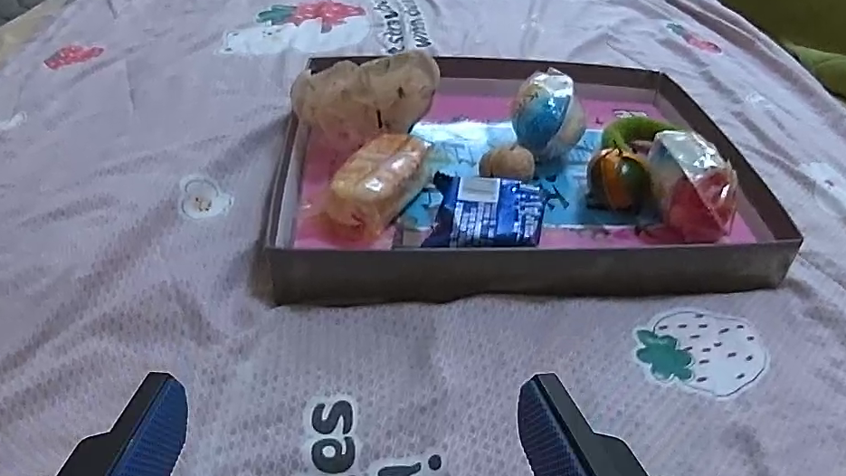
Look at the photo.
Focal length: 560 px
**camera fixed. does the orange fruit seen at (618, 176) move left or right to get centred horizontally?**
left

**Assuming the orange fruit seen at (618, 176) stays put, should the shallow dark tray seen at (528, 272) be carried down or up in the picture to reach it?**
up

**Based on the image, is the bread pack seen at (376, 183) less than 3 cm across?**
no

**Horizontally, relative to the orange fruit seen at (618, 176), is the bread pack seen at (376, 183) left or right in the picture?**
left

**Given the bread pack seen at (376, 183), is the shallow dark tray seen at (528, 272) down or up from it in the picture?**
down

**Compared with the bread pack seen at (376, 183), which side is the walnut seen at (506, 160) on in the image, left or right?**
right

